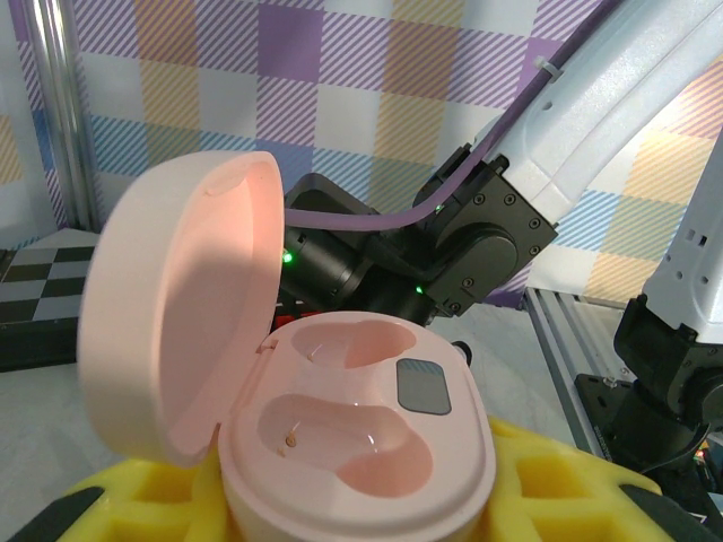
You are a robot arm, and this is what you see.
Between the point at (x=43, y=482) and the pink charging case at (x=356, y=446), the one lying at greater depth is the point at (x=43, y=482).
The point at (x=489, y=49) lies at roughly 56 centimetres from the camera.
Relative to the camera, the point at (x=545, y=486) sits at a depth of 7 centimetres.
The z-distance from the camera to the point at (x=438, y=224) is 25 centimetres.
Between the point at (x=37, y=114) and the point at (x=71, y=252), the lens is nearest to the point at (x=71, y=252).
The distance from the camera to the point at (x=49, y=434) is 35 centimetres.
